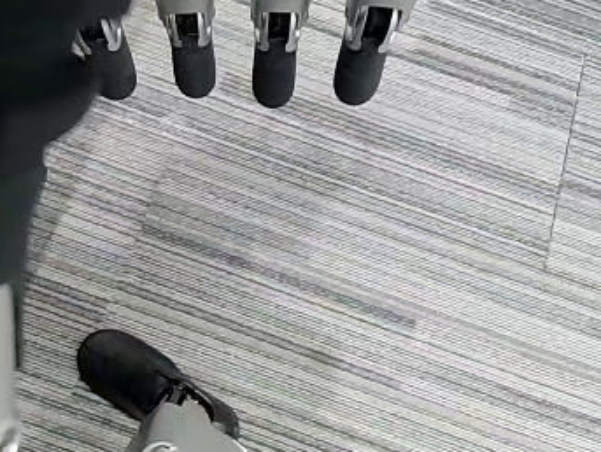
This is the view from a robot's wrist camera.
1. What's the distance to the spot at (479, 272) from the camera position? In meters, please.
0.670 meters.
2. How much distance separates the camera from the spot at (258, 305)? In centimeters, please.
61.2 centimeters.
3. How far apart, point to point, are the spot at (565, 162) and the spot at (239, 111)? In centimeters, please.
40.7 centimeters.
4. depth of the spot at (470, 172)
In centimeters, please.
70.1 centimeters.
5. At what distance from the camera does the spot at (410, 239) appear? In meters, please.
0.665 meters.
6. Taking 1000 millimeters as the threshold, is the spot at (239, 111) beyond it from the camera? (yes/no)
No.
